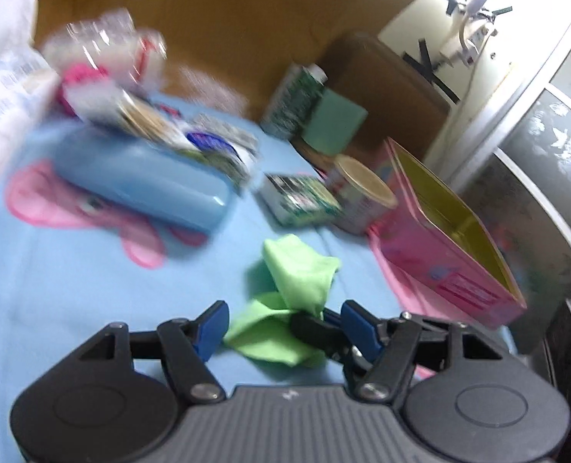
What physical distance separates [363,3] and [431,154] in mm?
470

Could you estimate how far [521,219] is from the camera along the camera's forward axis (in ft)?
1.776

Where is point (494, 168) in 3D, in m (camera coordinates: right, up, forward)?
(0.571, 0.179, 0.612)

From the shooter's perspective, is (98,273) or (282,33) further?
(282,33)

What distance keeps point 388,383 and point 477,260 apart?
58.7 centimetres

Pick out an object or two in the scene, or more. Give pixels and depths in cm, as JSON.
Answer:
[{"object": "pink tin box", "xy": [447, 245], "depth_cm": 28.0}]

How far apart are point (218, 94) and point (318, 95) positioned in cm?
16.3

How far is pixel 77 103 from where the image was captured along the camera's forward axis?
5.78 inches

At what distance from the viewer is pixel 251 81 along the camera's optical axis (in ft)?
1.408

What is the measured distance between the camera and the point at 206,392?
5.9 centimetres

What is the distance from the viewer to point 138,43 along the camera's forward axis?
0.802ft

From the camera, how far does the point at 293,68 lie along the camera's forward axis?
15.71 inches

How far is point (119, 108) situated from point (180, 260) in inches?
4.35

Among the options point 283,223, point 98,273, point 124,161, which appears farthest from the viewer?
point 283,223

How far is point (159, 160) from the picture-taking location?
172mm

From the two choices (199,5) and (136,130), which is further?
(199,5)

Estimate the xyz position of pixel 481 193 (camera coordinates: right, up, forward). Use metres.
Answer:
(0.538, 0.109, 0.648)

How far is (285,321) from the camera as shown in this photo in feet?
0.529
